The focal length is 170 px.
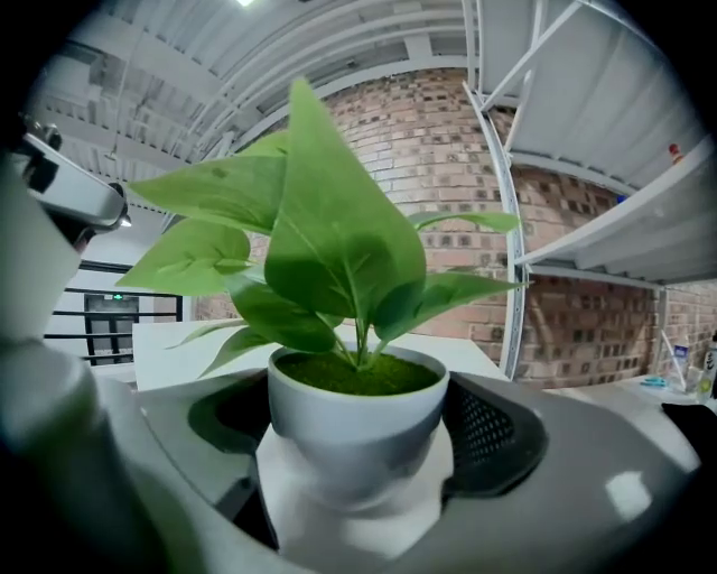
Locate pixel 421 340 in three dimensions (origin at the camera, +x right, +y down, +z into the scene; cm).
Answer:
(18.4, 15.8, 47.6)

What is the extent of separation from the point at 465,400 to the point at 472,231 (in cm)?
59.5

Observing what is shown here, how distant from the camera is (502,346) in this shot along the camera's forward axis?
39.7 centimetres

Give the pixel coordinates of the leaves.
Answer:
(335,247)

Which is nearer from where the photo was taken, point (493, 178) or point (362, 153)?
point (493, 178)

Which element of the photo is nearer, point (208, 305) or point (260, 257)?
point (260, 257)

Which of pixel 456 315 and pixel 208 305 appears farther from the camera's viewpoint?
pixel 208 305

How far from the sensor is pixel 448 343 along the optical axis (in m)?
0.44

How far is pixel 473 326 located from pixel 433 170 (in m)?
0.59

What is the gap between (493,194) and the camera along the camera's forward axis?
1.522ft

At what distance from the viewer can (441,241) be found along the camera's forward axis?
1.744 feet

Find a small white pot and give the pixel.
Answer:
[356,422]

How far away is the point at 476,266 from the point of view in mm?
483

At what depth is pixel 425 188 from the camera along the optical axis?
0.56 meters

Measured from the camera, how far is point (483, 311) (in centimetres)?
46.6

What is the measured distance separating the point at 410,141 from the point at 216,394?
913 mm

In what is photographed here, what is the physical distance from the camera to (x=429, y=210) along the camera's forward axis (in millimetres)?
551

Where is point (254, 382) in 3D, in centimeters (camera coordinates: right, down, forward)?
(-4.8, 4.4, 6.4)

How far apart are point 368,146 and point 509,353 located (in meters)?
1.00
